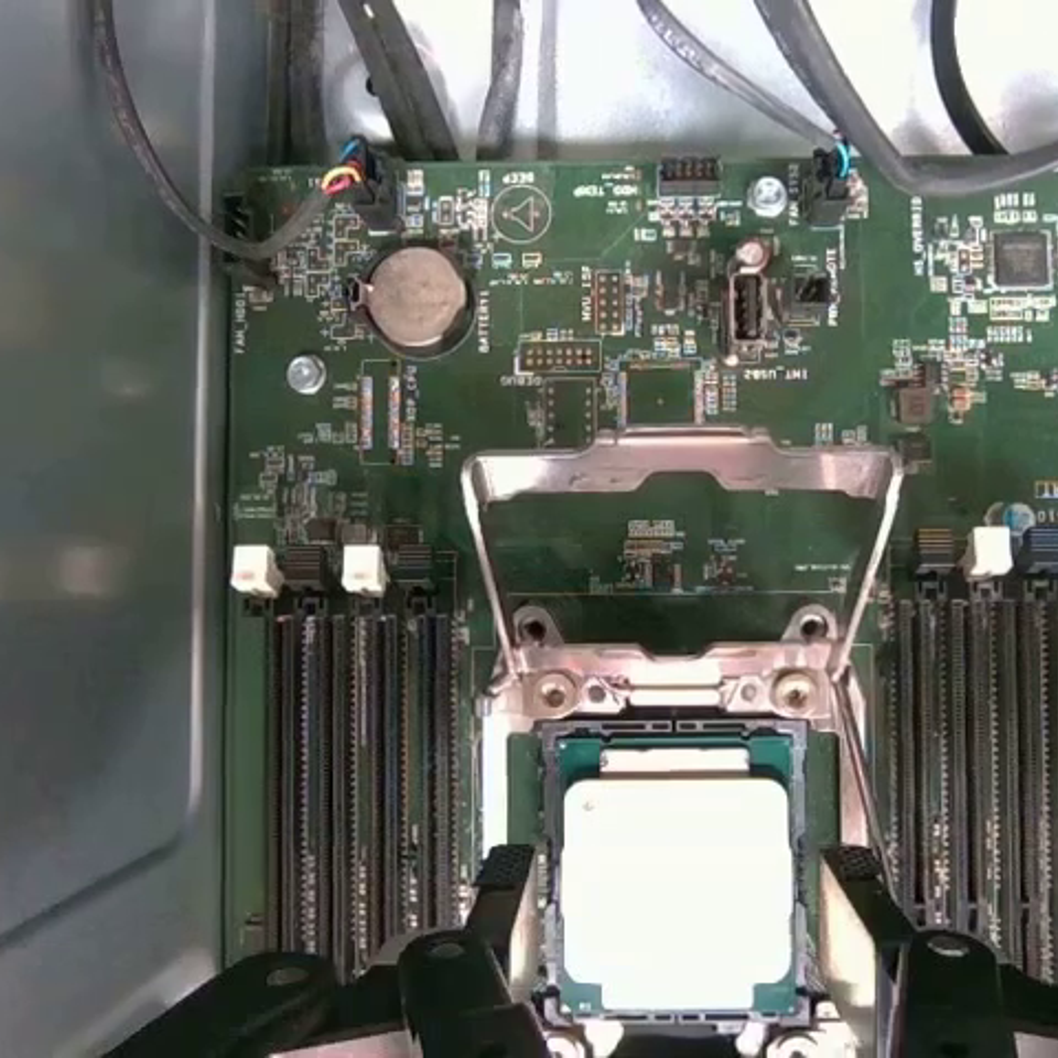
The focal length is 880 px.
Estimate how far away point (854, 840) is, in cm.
17.0
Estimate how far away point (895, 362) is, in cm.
17.7
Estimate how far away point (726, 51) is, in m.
0.193
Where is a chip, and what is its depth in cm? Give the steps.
Pixel: (1019, 252)
Edge pixels: (992, 260), (1050, 260)
Apparent size = 1050 - 992 = 58 px
Actual size ≈ 1.2 cm
Depth = focal length · actual size / apparent size = 880 · 1.2 / 58 = 18.2 cm
